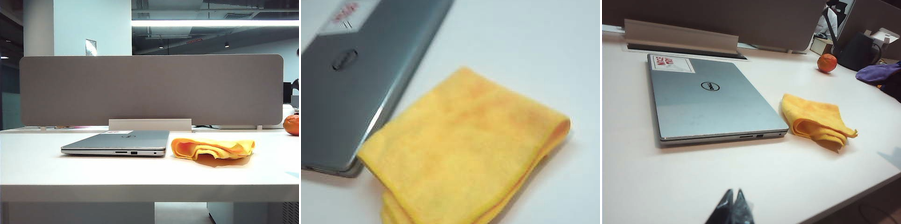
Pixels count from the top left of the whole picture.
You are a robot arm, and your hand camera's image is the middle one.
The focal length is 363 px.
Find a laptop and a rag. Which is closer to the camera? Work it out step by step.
Laptop: pixel (350, 78), depth ≈ 47.3 cm
Rag: pixel (465, 150), depth ≈ 32.4 cm
Depths: 32.4 < 47.3
Closer: rag
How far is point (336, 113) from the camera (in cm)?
43.4
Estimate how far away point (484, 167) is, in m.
0.30
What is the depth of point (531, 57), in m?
0.39
